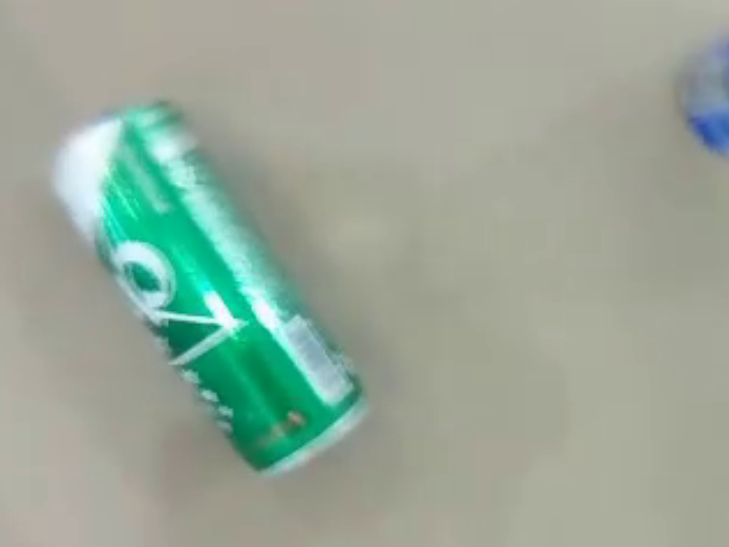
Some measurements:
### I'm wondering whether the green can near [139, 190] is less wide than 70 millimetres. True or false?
true

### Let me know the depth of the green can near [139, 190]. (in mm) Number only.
253

